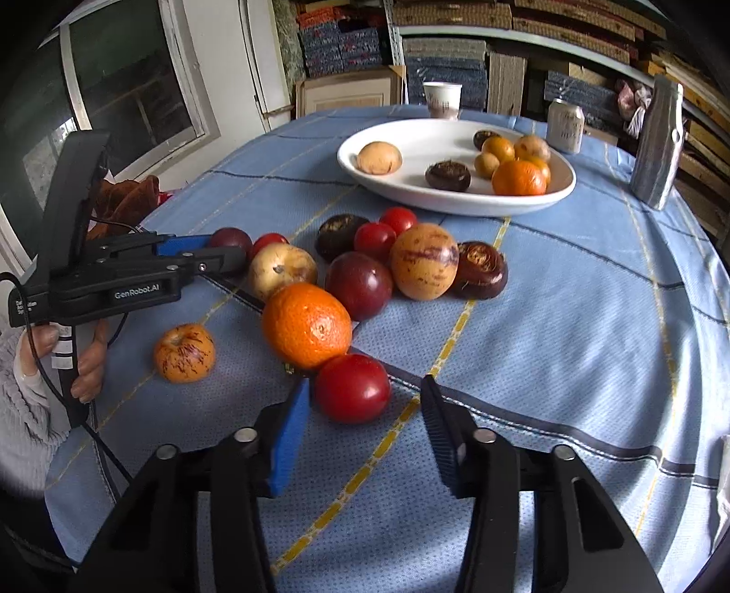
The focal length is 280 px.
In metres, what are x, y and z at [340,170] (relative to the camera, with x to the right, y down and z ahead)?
(-0.032, -0.171, 0.311)

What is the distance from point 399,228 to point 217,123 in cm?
143.1

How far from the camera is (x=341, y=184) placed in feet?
0.94

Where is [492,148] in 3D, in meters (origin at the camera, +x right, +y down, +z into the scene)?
(0.135, -0.176, 0.244)

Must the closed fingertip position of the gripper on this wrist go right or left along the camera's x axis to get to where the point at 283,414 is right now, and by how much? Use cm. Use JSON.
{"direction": "left", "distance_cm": 3.0}

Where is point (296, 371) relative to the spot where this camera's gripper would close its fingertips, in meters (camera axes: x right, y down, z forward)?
(-0.035, -0.007, 0.002)

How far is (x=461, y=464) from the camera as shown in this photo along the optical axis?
67 millimetres

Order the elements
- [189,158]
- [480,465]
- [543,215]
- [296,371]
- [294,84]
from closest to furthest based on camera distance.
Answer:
[480,465] < [296,371] < [543,215] < [189,158] < [294,84]

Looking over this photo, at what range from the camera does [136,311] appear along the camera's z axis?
0.670ft

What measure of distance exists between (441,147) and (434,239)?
0.26 metres

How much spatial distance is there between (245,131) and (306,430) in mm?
1574

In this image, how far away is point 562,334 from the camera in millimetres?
139

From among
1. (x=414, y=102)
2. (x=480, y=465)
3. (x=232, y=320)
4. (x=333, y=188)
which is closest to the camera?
(x=480, y=465)

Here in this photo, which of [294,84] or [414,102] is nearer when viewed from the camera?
[414,102]

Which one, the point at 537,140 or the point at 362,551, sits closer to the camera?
the point at 362,551

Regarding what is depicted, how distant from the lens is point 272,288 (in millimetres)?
162

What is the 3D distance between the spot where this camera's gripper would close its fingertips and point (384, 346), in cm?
3.0

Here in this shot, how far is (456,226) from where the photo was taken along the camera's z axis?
0.21m

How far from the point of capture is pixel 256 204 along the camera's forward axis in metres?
0.29

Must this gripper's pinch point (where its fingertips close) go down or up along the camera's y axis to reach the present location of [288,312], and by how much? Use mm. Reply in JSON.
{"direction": "up", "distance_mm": 36}

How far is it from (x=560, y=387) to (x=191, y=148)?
1.53m

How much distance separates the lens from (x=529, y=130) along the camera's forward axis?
1.281ft

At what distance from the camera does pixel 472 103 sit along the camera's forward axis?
97.7 centimetres

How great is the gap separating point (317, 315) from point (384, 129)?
31.3 cm

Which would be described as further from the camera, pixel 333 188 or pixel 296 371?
pixel 333 188

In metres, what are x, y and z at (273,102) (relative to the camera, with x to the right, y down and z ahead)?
(-0.525, -1.178, 1.199)

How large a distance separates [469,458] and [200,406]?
14.4 cm
